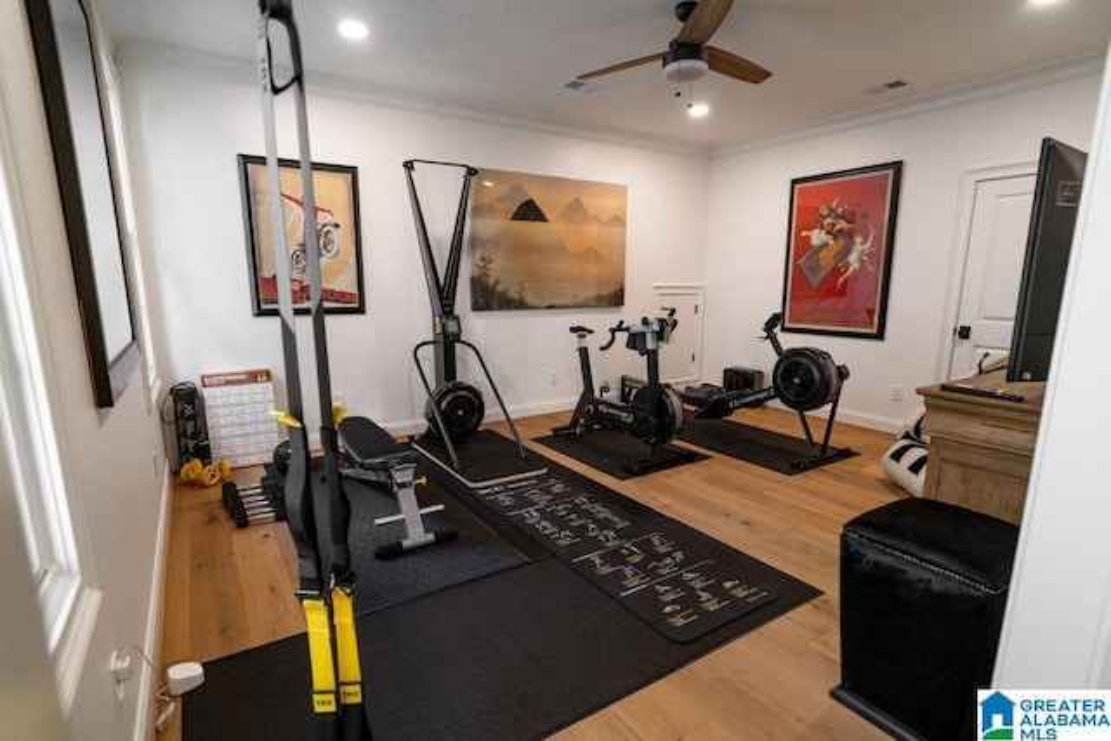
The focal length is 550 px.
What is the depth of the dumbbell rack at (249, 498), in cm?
313.6
